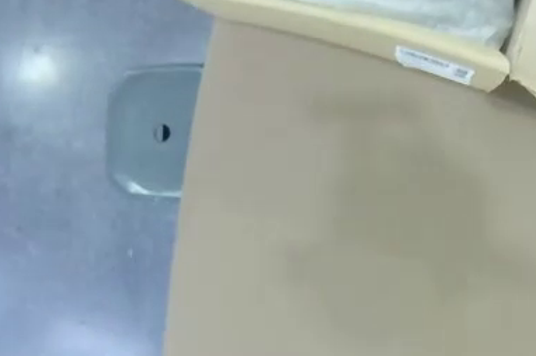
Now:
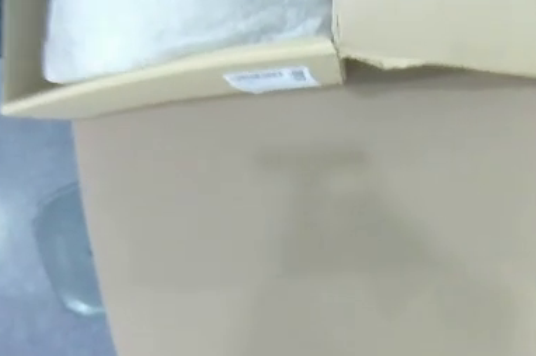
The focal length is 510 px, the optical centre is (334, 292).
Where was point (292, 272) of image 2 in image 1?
[369, 237]
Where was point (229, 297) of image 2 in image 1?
[301, 237]
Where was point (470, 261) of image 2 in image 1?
[527, 291]
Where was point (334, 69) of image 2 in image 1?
[495, 82]
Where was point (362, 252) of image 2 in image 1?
[438, 245]
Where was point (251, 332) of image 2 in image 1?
[308, 276]
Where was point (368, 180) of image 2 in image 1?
[470, 184]
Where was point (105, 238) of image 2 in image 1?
[206, 138]
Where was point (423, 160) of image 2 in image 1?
[524, 187]
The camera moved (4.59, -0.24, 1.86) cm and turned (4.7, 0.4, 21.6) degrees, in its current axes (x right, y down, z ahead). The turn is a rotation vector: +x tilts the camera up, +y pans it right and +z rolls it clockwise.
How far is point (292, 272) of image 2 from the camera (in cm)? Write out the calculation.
Match in image 1: (369, 237)
Lens distortion: small
Without the rotation = (369, 237) rotated by (-4.7, -0.4, -21.6) degrees = (351, 270)
Disparity in x = 351 - 292 = 59 px
Pixels from centre = 351 - 334 = 17 px
Depth = (focal length * move right - pixels from centre * move ahead) / disparity = (510 * 4.59 - 17 * 1.86) / 59 = (2340.9 - 31.62) / 59 = 2309.28 / 59 = 39.1 cm
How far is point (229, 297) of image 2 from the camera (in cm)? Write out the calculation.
Match in image 1: (301, 237)
Lens distortion: small
Without the rotation = (301, 237) rotated by (-4.7, -0.4, -21.6) degrees = (288, 295)
Disparity in x = 288 - 229 = 59 px
Pixels from centre = 288 - 334 = -46 px
Depth = (focal length * move right - pixels from centre * move ahead) / disparity = (510 * 4.59 - (-46) * 1.86) / 59 = (2340.9 - (-85.56)) / 59 = 2426.46 / 59 = 41.1 cm
